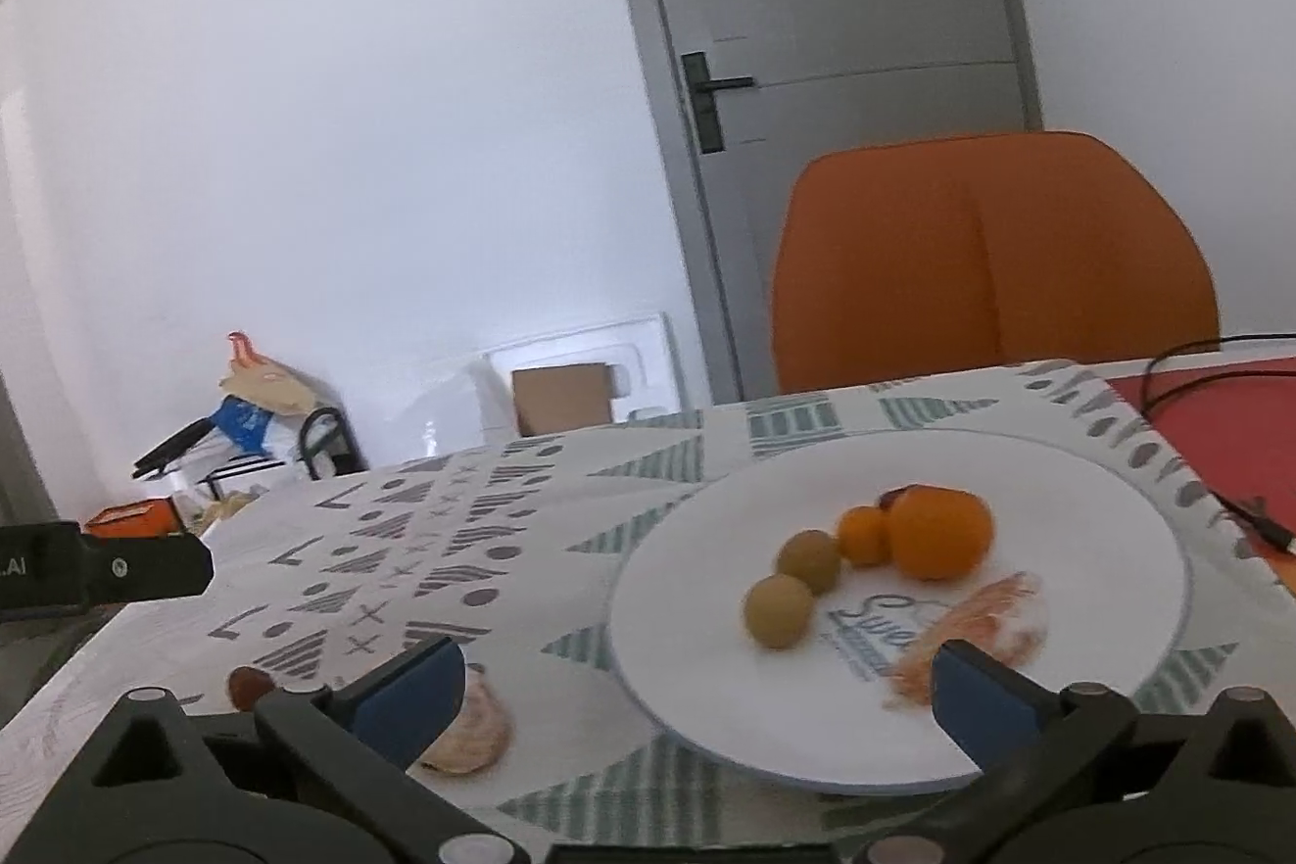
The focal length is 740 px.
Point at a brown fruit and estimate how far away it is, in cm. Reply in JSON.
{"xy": [778, 609], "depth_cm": 26.3}
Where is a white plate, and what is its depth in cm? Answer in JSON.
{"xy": [799, 716], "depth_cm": 23.2}
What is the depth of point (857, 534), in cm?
29.7
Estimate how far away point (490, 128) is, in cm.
154.9
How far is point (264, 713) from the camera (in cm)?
7.4
